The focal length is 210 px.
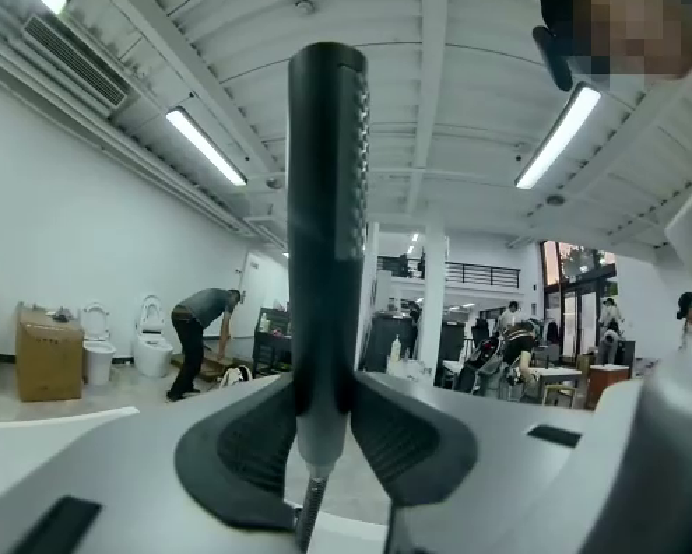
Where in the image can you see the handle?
(327, 239)

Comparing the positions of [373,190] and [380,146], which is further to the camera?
[373,190]

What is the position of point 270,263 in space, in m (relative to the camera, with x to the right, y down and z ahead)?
(-1.960, -0.346, 5.239)

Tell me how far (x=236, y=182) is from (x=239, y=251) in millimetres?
2248

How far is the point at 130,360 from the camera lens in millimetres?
1790

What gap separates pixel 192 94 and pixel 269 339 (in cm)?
259.6

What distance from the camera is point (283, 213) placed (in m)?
3.12

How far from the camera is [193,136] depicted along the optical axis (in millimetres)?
1324

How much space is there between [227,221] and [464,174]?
340.9 centimetres

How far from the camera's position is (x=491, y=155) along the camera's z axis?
5.659ft

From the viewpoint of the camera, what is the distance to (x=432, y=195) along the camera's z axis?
2565mm

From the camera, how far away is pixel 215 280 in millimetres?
3400

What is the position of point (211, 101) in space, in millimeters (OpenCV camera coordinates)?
(-1016, -1400, 1155)

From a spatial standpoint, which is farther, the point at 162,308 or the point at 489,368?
the point at 162,308

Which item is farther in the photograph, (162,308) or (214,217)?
(214,217)

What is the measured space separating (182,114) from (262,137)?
0.85 m

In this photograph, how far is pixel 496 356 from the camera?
169.0cm

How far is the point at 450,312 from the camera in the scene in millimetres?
7680
